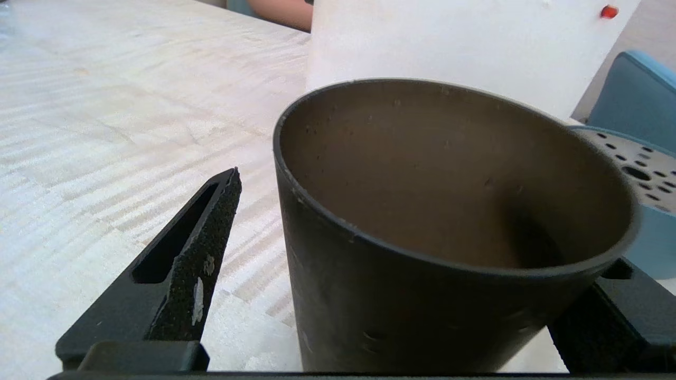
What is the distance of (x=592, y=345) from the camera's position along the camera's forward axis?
0.241 feet

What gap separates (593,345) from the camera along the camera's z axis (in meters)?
0.073

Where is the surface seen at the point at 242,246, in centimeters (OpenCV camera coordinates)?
(-5.6, 3.1, 19.9)

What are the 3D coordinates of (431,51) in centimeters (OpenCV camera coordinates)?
(5.6, -8.7, 20.8)

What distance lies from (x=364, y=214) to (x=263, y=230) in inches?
4.14

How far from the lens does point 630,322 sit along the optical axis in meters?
0.066

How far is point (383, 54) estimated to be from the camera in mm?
220

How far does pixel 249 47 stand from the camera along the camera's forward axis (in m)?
0.494

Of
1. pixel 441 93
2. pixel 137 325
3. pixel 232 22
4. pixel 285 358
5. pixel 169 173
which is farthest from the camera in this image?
pixel 232 22

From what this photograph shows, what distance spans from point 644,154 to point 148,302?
35.4 cm

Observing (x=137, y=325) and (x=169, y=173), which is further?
(x=169, y=173)

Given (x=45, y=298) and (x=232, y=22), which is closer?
(x=45, y=298)

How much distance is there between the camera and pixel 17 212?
19.7 cm

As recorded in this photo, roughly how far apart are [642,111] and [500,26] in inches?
29.82

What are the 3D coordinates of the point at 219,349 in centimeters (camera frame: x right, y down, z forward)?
(-5.2, 6.8, 15.0)

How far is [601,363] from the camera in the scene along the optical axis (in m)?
0.071

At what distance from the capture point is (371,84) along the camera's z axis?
0.106 m

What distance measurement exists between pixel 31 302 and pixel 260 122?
0.213m

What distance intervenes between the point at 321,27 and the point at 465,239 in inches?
7.29

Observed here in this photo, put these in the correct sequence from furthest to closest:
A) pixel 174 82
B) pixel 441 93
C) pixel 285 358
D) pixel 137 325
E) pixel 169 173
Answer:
pixel 174 82
pixel 169 173
pixel 285 358
pixel 441 93
pixel 137 325

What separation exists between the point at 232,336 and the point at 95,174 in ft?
0.526

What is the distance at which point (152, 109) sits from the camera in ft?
1.033

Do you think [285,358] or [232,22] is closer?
[285,358]
